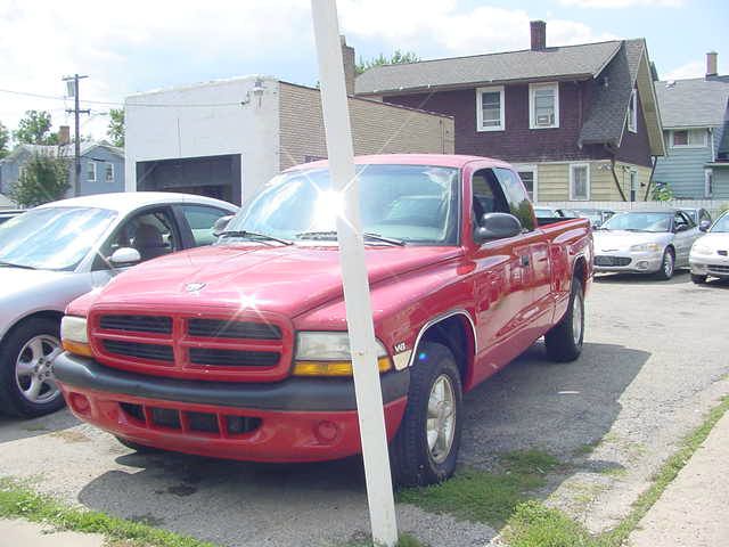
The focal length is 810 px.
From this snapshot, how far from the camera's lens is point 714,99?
38.1m

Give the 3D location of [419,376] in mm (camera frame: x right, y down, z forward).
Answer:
(284, 530, 4184)

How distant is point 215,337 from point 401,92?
90.7 feet

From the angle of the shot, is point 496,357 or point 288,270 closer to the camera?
point 288,270

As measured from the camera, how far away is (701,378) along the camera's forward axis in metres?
7.00

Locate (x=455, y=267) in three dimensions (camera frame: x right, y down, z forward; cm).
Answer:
(54, -4, 489)

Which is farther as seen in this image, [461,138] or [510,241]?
[461,138]

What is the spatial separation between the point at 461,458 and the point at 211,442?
164cm

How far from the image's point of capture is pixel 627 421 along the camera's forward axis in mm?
5703

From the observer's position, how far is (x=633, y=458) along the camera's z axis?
4.89 metres

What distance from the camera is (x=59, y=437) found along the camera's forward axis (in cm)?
550

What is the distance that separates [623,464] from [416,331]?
164 centimetres

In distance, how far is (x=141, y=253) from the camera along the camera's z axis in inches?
271

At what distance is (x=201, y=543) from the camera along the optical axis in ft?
12.2

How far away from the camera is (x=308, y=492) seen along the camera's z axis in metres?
4.33

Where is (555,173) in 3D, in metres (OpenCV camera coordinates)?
(6.91, -3.61, 29.50)

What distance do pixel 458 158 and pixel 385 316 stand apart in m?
2.28

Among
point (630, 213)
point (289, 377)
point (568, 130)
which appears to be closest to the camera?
point (289, 377)

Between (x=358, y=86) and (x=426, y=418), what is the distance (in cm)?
2916

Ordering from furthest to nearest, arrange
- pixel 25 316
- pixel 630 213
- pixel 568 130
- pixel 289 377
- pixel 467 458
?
pixel 568 130, pixel 630 213, pixel 25 316, pixel 467 458, pixel 289 377

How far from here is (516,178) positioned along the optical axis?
685 cm

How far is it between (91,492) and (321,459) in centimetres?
140
